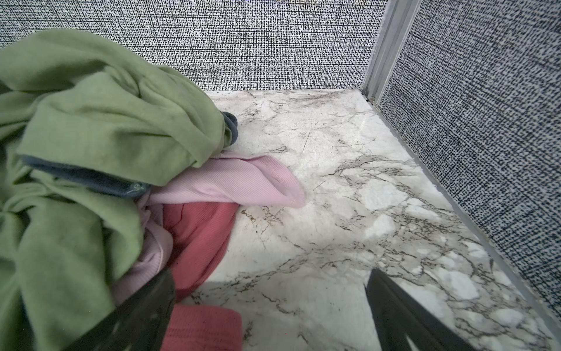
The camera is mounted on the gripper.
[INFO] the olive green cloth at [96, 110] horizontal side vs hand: left
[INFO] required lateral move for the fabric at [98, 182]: left
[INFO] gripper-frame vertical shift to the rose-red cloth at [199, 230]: down by 3.6 cm
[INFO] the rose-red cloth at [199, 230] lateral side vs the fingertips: left
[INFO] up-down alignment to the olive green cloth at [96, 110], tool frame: up by 6.8 cm
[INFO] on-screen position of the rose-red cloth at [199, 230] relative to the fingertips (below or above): above
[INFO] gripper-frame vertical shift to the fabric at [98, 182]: up by 3.0 cm
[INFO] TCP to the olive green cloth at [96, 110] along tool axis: 4.0 cm
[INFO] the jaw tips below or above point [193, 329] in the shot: above
